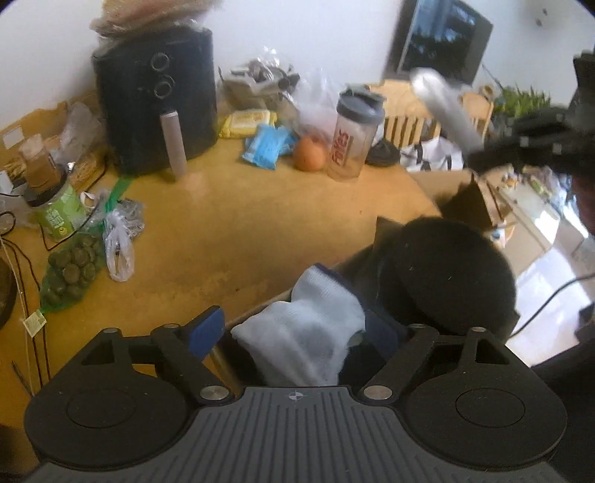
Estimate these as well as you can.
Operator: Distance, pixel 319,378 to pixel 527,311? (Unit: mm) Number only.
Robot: 1915
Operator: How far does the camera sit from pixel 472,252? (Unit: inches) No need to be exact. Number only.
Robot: 8
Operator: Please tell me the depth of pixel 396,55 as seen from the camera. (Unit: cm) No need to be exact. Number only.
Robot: 101
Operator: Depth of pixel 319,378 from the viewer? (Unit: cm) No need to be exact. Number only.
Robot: 15
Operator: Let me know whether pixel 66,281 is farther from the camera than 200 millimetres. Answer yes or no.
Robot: Yes
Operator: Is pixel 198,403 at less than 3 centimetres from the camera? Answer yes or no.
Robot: No
